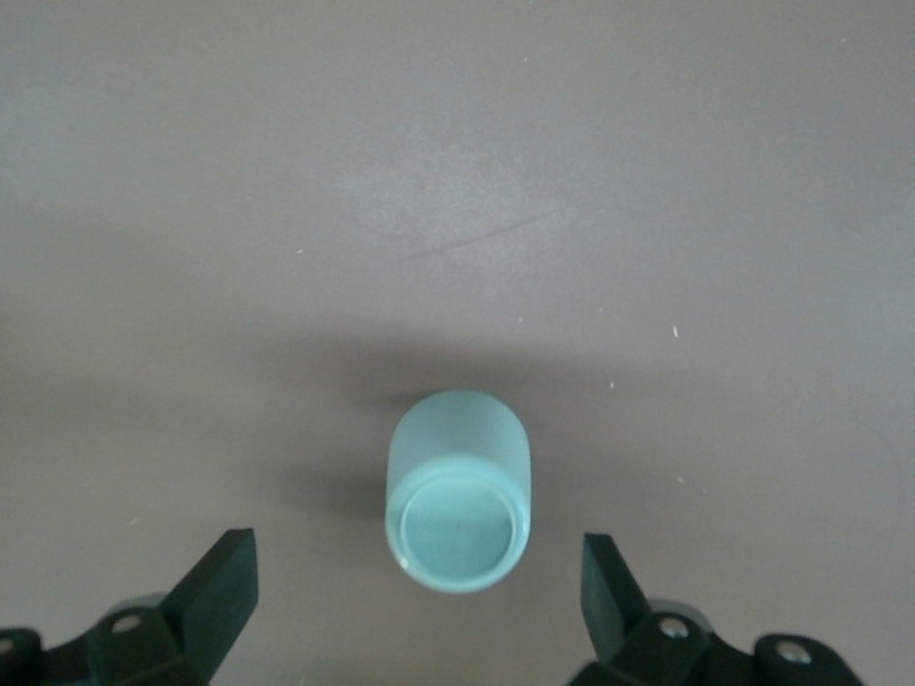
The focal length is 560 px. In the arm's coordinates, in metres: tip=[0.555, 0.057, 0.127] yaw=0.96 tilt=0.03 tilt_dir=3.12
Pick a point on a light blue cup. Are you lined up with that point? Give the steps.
Light blue cup: pixel (459, 463)
Going straight down, the gripper lands at: (433, 490)
Error right in the picture ≈ 0.010 m
Error up in the picture ≈ 0.010 m
Picture right, in the arm's axes = (cos(yaw), sin(yaw)) = (cos(0.96), sin(0.96)) = (0.574, 0.819)
Picture up, in the arm's axes = (-sin(yaw), cos(yaw)) = (-0.819, 0.574)
Move = error right × picture right + error up × picture up = 0.010 × (0.574, 0.819) + 0.010 × (-0.819, 0.574) = (-0.002, 0.014) m
Target = tip + move = (0.555, 0.057) + (-0.002, 0.014) = (0.553, 0.071) m
Distance to move = √((-0.002)² + 0.014²) = 0.014 m
Lined up (within 0.02 m)? 0.014 < 0.02, so yes
